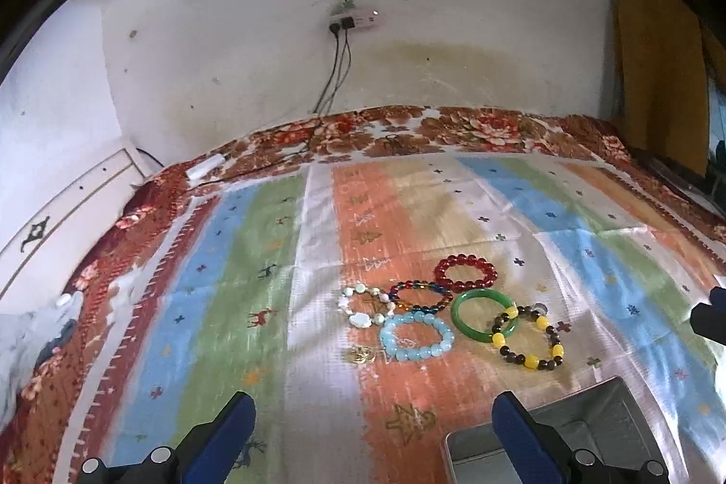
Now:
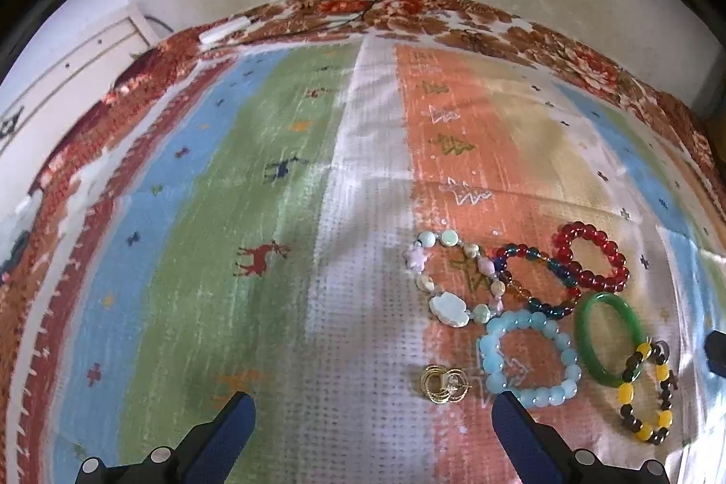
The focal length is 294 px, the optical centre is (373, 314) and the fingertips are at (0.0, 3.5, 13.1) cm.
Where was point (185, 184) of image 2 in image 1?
[209, 286]
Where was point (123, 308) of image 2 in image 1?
[178, 353]
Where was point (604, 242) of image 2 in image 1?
[474, 261]
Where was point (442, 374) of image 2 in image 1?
[358, 351]
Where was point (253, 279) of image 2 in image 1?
[259, 327]
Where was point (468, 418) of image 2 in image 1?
[377, 369]
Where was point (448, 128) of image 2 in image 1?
[366, 226]
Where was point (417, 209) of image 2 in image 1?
[343, 278]
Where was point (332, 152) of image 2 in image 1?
[294, 258]
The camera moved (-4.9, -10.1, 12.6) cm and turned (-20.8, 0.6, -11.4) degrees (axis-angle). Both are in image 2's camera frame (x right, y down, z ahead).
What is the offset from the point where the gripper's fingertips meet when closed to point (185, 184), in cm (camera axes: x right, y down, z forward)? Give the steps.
In image 1: (209, 286)
Lens distortion: too large to triangulate
Depth by eye ≈ 20.3 cm
Right of the camera ≈ -16.6 cm
Down from the camera ≈ -11.6 cm
From the fingertips = (right, down, depth) − fingertips = (-16.6, -11.6, 20.3) − (0.0, 3.5, 13.1) = (-16.6, -15.1, 7.2) cm
Would closing now pinch that exact spot? no
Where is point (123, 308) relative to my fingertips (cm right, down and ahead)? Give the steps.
In image 1: (178, 353)
Lens distortion: large, but it mostly cancels out here
Corrected for the turn = (178, 353) rotated by (20.8, -0.6, 11.4) degrees = (172, 203)
Disparity in y = 203 − 308 = -105 px
Pixels from centre = 203 − 314 = -111 px
Depth = (focal length × move down − pixels from centre × move ahead) / disparity = (294 × (-10.1) − (-111) × 12.6) / (-105) = (-2969.4 − (-1398.6)) / (-105) = -1570.8 / (-105) = 15.0 cm
Right of the camera ≈ -17.5 cm
Down from the camera ≈ -0.4 cm
From the fingertips = (right, down, depth) − fingertips = (-17.5, -0.4, 15.0) − (0.0, 3.5, 13.1) = (-17.5, -3.9, 1.9) cm
Would closing now pinch that exact spot? no
